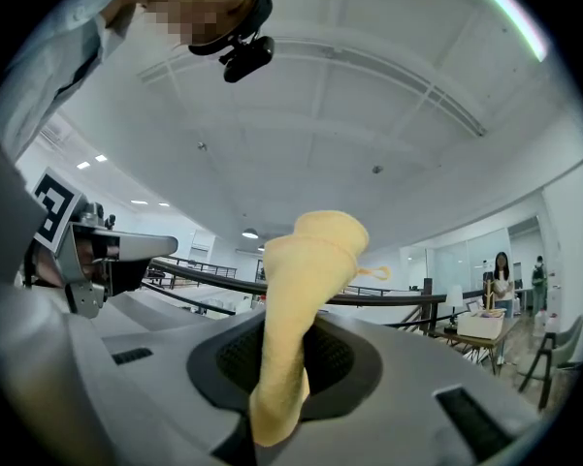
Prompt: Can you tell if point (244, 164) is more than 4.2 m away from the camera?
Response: no

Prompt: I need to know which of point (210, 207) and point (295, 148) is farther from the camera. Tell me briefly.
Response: It's point (210, 207).

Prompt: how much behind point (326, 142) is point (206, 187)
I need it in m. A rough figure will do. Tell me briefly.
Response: 1.2 m, approximately.

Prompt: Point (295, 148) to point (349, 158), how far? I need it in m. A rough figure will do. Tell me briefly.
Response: Somewhere around 1.1 m.

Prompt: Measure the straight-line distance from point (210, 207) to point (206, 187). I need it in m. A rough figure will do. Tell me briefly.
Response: I'd say 0.7 m.

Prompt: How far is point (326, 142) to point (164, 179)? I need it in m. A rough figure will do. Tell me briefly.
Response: They're about 3.5 m apart.

